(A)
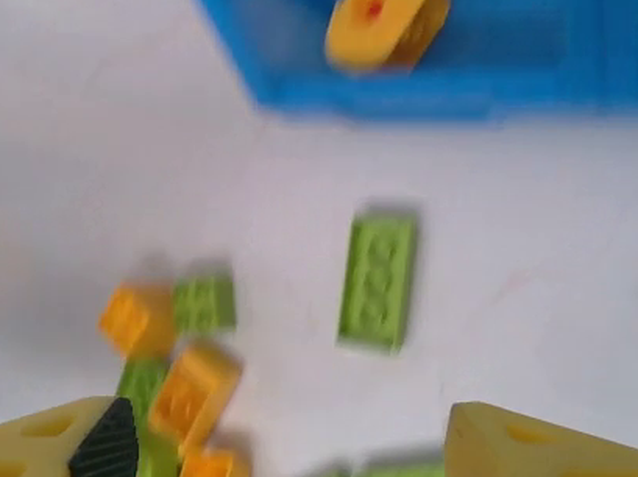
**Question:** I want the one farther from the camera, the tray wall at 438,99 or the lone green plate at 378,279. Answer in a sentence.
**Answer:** Of the tray wall at 438,99 and the lone green plate at 378,279, the more distant from the viewpoint is the lone green plate.

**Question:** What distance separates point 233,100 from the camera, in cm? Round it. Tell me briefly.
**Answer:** Point 233,100 sits 37 cm from the camera.

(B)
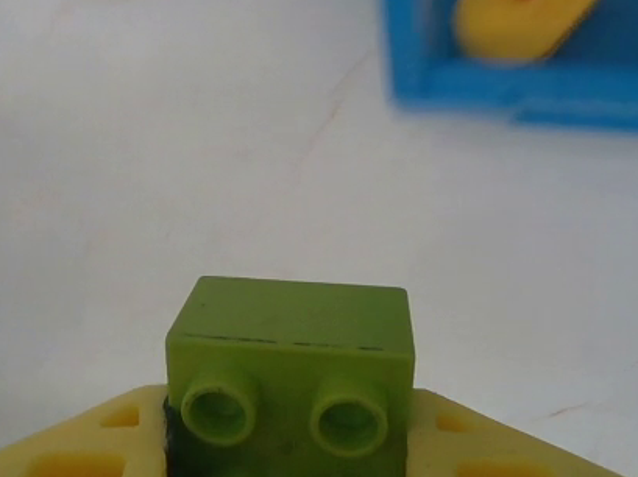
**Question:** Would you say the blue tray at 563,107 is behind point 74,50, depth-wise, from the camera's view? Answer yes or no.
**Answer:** no

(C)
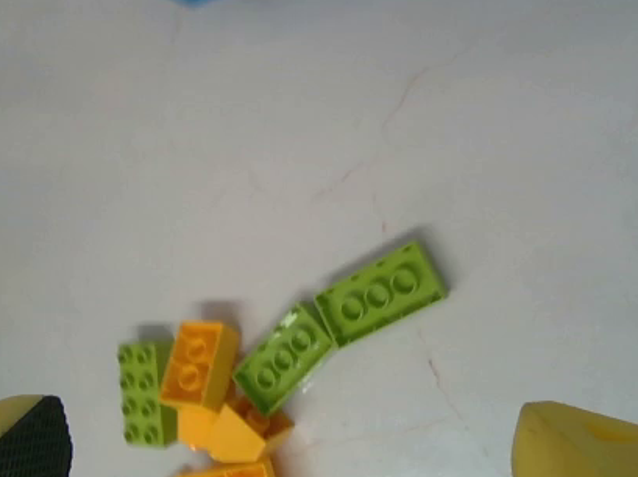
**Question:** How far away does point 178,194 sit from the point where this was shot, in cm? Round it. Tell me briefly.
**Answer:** In camera coordinates, point 178,194 has a depth of 38 cm.

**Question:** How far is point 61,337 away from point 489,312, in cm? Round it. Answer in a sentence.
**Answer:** A straight line from point 61,337 to point 489,312 would be 30 cm long.

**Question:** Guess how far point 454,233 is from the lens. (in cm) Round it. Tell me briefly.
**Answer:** The z-distance from the camera to point 454,233 is 31 cm.

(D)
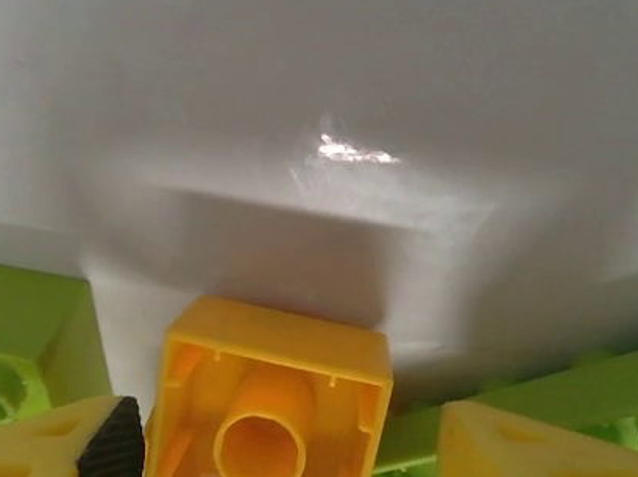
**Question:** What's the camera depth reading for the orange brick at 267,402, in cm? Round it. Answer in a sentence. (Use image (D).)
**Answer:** Seen from the camera, the orange brick at 267,402 lies at a depth of 9 cm.

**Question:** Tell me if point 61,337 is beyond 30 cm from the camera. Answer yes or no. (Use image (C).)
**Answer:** yes

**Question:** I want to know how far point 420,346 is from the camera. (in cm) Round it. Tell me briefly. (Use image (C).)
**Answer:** The range from the camera to point 420,346 is 31 cm.

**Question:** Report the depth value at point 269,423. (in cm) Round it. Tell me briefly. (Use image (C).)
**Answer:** The distance from the camera to point 269,423 is 34 cm.

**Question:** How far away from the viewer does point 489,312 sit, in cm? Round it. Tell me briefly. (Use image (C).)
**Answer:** The z-distance from the camera to point 489,312 is 30 cm.

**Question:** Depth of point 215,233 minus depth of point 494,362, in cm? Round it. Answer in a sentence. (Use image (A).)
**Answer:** Subtracting the depth of point 494,362 from that of point 215,233 gives 8 cm.

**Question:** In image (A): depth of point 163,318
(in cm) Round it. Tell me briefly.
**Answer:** Point 163,318 lies at roughly 35 cm from the camera.

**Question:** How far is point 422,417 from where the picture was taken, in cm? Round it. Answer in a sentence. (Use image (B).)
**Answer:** The estimated depth of point 422,417 from the camera is 8 cm.

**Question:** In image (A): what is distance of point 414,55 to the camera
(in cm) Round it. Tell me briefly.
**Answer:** The range from the camera to point 414,55 is 31 cm.

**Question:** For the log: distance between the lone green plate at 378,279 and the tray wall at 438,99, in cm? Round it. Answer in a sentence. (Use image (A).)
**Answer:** In the real scene, the lone green plate at 378,279 and the tray wall at 438,99 are separated by 10 cm, point to point.

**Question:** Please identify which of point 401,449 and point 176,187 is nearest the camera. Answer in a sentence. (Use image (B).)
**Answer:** Point 401,449 and point 176,187 differ in depth, and the closer of them is point 401,449.

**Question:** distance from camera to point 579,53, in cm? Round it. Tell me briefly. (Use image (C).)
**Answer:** Point 579,53 is at a depth of 28 cm.

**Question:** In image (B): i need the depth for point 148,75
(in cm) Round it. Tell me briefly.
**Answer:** The z-distance from the camera to point 148,75 is 30 cm.

